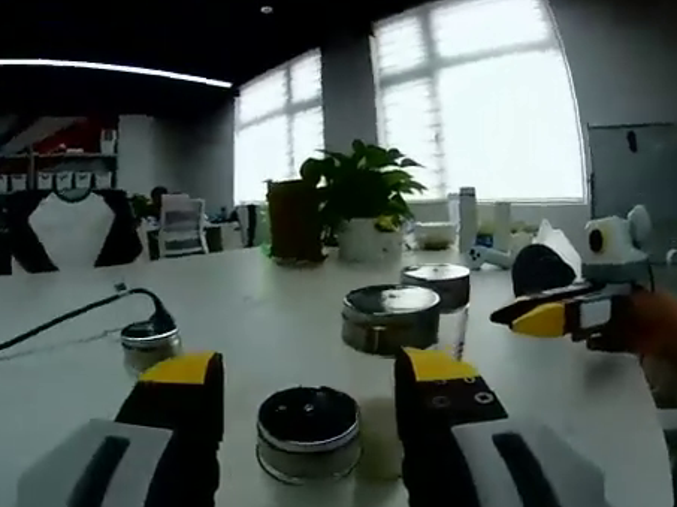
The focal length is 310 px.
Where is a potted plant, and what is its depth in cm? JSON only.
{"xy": [363, 184], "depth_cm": 91.9}
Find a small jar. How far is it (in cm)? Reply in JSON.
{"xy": [307, 449], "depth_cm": 9.4}
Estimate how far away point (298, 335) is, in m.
0.404
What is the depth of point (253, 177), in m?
4.157
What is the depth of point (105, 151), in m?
4.167
